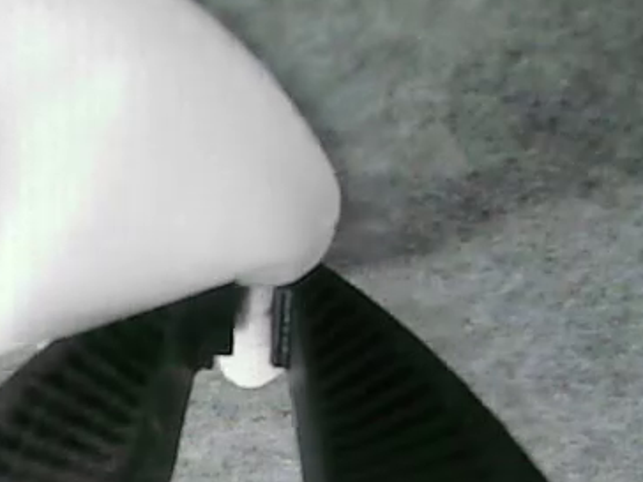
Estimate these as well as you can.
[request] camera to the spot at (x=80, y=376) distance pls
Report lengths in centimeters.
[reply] 10.0 centimeters.
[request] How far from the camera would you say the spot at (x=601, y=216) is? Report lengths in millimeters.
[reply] Somewhere near 115 millimeters.
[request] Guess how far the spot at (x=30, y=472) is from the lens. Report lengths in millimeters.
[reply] 87 millimeters or so.
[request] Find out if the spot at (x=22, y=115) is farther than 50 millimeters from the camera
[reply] Yep.
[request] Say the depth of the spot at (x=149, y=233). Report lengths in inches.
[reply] Around 4.1 inches.
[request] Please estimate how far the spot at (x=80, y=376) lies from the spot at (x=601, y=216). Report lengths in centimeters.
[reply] Just about 7.4 centimeters.
